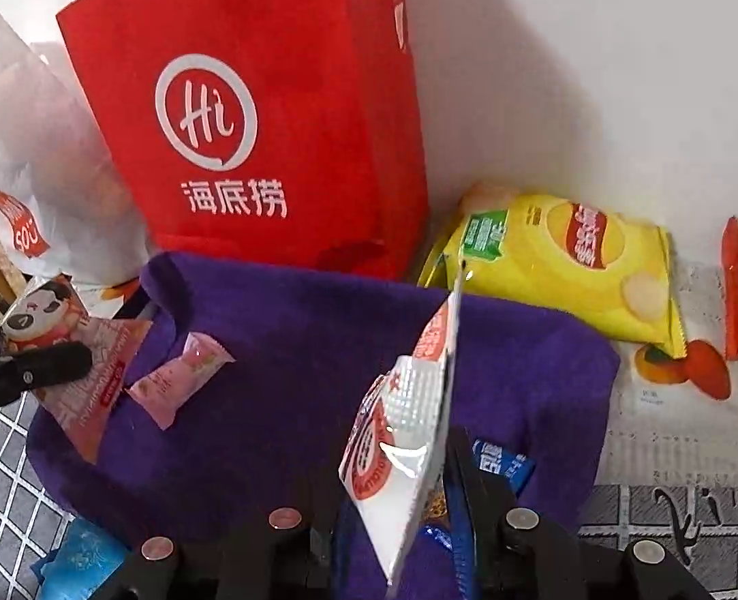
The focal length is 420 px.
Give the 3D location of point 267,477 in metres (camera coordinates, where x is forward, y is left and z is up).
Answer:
(0.217, 0.059, -0.098)

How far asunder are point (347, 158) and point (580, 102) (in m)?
0.177

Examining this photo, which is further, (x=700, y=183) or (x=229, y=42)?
(x=700, y=183)

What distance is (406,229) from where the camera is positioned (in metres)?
0.294

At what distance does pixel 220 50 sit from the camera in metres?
0.193

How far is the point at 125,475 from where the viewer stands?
0.741ft

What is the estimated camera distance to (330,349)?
275 mm

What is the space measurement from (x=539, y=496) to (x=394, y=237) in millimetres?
178

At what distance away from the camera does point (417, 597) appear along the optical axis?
16.0cm

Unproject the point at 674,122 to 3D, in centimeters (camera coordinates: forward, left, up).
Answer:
(23.0, -22.0, 13.8)

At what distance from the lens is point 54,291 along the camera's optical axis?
0.182 m

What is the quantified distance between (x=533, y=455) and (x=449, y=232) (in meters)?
0.162

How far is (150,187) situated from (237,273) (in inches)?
4.12

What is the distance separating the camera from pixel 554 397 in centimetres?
20.5

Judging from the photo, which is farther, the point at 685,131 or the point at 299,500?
the point at 685,131

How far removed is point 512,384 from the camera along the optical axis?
0.230 m

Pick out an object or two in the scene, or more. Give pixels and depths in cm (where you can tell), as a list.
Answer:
- pink candy packet (185, 373): 25.6 cm
- yellow chip bag (566, 269): 25.2 cm
- blue packet (75, 577)
- towel (294, 358): 27.5 cm
- panda packet (45, 307): 17.0 cm

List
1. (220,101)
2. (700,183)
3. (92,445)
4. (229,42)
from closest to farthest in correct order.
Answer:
(92,445) < (229,42) < (220,101) < (700,183)
